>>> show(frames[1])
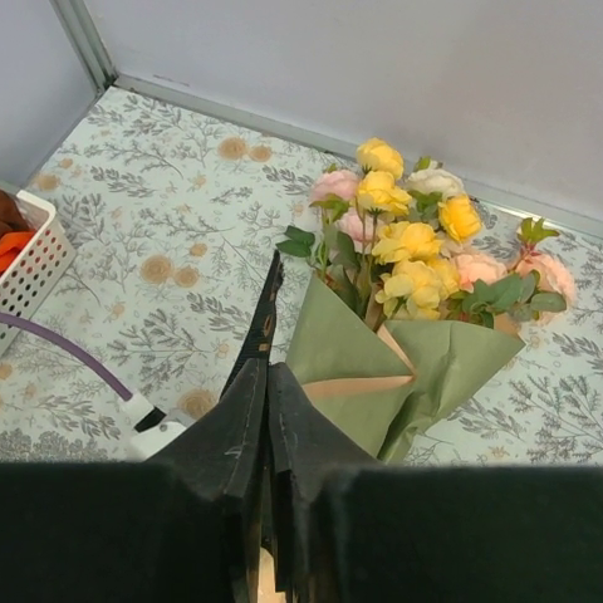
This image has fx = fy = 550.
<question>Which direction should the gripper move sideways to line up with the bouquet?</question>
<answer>Right.</answer>
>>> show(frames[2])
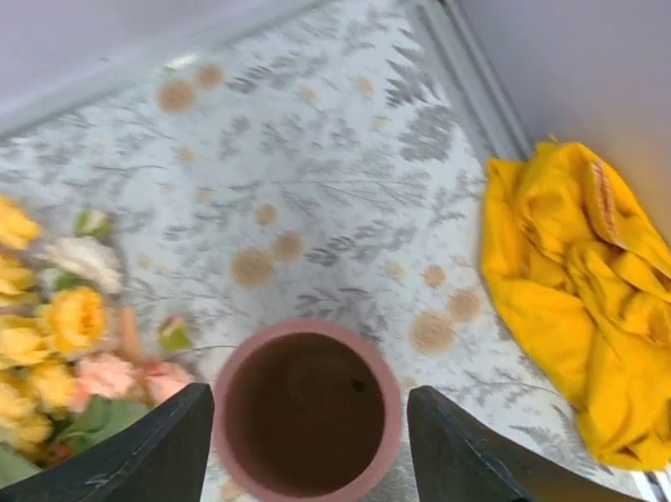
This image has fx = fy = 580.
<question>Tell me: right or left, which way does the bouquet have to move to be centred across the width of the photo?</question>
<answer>Right.</answer>
